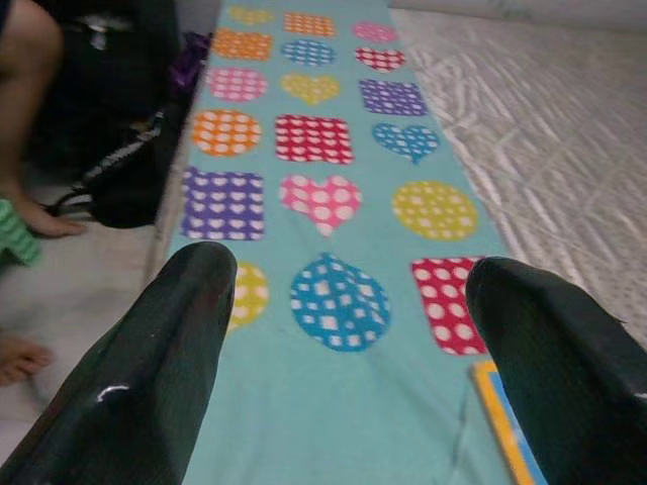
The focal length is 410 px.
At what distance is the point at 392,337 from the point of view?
469 millimetres

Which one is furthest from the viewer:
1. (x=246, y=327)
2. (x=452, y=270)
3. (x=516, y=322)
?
(x=452, y=270)

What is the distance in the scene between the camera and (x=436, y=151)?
0.753 m

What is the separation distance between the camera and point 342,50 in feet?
3.283

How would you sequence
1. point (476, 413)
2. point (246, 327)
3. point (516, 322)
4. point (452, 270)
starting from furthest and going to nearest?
point (452, 270) > point (246, 327) > point (476, 413) > point (516, 322)

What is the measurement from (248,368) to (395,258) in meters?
0.247

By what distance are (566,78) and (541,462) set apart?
123.9cm

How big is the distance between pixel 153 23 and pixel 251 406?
40.22 inches

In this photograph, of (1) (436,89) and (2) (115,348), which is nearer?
(2) (115,348)

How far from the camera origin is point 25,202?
3.002 ft

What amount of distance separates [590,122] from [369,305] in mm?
751

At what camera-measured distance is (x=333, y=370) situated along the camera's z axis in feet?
1.420

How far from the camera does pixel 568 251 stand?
0.607 metres

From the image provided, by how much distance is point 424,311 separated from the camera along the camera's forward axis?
50.2cm

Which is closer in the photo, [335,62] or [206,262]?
[206,262]

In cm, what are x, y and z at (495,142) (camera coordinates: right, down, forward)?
(33.2, -19.2, 79.5)

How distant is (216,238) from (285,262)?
97mm

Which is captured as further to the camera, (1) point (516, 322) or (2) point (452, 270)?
(2) point (452, 270)

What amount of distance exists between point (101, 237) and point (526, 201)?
0.964 metres

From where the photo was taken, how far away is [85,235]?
40.31 inches

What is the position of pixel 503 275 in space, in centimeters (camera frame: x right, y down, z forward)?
(3.9, 0.7, 8.8)

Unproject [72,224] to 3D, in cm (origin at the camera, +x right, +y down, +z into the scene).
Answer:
(-62.9, -4.1, 101.6)

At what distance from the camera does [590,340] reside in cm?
6.3
